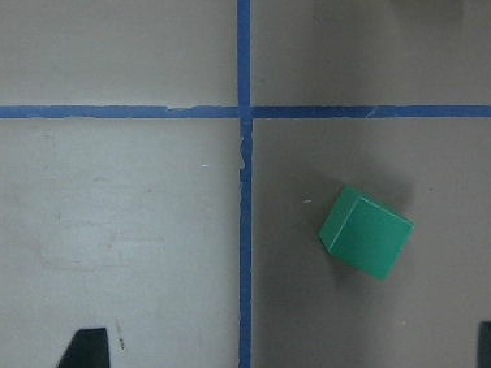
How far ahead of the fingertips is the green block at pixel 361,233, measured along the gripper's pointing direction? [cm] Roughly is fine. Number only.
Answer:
29
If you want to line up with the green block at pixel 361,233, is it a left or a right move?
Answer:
right
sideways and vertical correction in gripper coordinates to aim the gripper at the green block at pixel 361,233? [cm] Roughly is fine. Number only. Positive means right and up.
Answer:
(7, -6)
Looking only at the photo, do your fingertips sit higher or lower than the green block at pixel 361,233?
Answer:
lower
